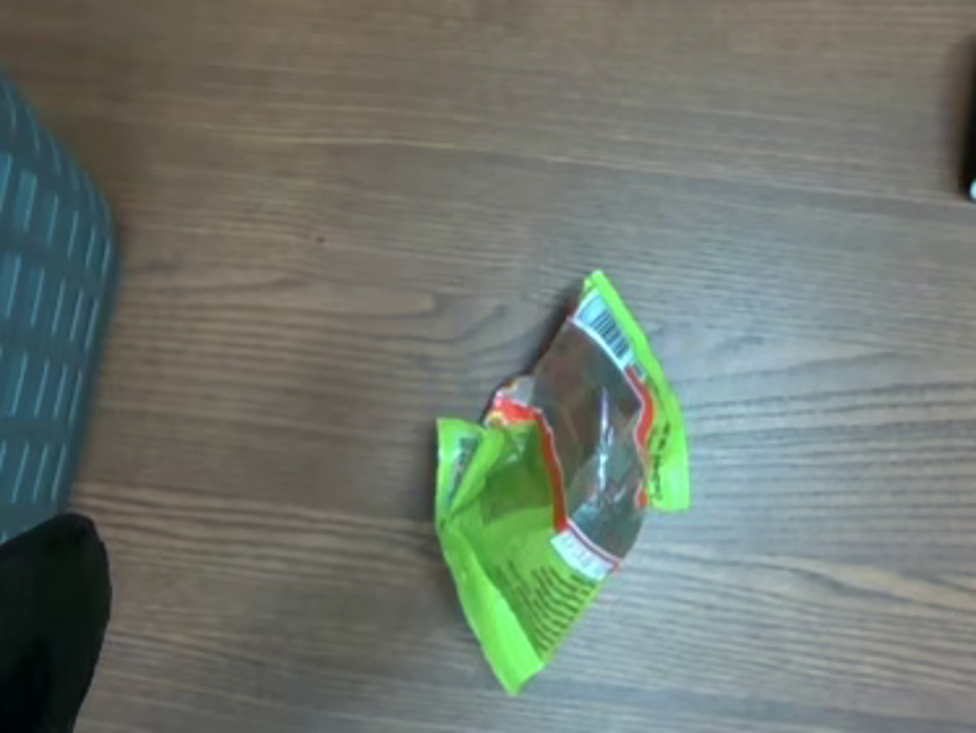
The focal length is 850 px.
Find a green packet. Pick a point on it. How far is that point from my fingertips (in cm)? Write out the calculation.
Where the fingertips would meet: pixel (534, 566), depth ≈ 9.5 cm
Green packet: pixel (570, 460), depth ≈ 40.5 cm
Forward = object depth - fingertip depth = 40.5 - 9.5 = 31.0 cm
Right of the fingertips ≈ 1.4 cm
Down from the fingertips ≈ 5.9 cm
Total distance = √(forward² + right² + down²) = √(31.0² + 1.4² + 5.9²) = 31.6 cm
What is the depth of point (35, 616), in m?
0.082
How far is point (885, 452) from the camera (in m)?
0.474
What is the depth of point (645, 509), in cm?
43.1
